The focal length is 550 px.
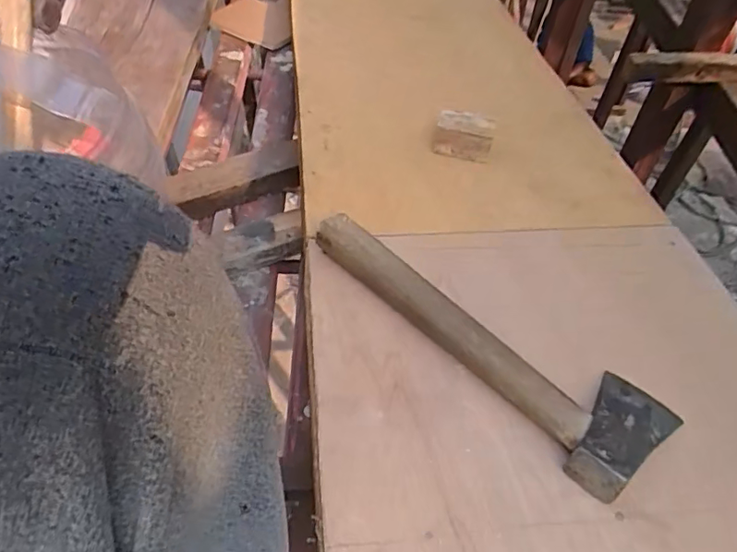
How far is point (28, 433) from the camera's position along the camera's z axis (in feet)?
0.486

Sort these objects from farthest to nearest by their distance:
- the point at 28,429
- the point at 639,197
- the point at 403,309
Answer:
the point at 639,197 > the point at 403,309 > the point at 28,429

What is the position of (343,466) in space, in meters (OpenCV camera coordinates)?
(-0.018, 0.138, 0.398)

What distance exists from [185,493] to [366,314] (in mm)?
285

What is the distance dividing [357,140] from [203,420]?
52.0 cm

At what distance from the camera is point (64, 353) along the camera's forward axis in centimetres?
14.5

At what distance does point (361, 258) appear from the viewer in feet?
1.664

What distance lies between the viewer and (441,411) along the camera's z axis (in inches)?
16.98

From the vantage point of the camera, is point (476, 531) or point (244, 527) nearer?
point (244, 527)

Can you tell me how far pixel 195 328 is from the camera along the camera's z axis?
17.8cm

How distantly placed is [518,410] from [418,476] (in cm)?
9.7

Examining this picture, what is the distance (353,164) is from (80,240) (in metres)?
0.505

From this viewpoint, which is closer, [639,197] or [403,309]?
[403,309]

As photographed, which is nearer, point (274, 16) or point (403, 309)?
point (403, 309)

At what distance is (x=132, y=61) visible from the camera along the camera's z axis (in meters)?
0.821

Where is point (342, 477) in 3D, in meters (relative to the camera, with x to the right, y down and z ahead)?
(-0.019, 0.144, 0.393)

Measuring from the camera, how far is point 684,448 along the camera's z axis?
1.411 ft

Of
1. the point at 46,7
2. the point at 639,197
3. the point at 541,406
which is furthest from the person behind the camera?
the point at 639,197

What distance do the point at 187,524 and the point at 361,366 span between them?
227 mm

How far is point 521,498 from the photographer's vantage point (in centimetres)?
38.5

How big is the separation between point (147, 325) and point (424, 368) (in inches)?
12.62

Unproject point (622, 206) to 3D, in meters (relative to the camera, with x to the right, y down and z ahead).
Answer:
(0.289, -0.079, 0.627)

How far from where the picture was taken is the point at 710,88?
101.4 cm
